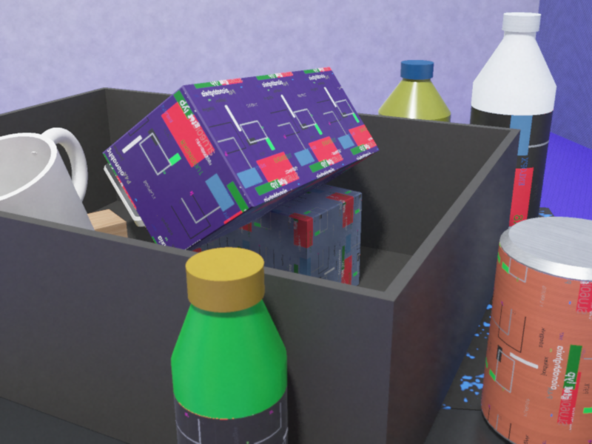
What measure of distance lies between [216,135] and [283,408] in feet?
0.49

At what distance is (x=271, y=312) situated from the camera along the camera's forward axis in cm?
29.6

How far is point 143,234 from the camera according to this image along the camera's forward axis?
63.3cm

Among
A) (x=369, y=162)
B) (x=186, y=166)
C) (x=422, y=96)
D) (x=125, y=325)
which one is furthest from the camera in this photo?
(x=422, y=96)

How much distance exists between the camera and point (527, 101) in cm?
57.3

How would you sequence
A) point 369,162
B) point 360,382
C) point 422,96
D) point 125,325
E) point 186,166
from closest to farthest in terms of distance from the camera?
point 360,382
point 125,325
point 186,166
point 369,162
point 422,96

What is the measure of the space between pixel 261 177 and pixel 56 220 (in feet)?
0.40

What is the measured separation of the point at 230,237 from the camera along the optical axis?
1.656 ft

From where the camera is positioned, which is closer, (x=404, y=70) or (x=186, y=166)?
(x=186, y=166)

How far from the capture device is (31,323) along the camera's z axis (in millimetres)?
372

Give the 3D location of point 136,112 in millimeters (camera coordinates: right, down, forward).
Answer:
(-155, -107, 666)

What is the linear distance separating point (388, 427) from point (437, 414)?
0.366ft

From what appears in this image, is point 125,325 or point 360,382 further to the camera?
point 125,325

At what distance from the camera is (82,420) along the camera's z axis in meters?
0.38

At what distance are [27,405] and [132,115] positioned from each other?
0.34 meters

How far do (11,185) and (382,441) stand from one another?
0.28 meters

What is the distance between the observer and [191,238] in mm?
378

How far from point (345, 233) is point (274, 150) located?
0.12 m

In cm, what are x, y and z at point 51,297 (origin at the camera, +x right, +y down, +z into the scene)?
(-12.7, 4.0, 35.8)

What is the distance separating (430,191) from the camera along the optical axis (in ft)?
1.84

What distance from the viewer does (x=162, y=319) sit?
327 mm

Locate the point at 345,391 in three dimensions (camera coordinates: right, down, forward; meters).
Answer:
(0.021, 0.072, 0.293)
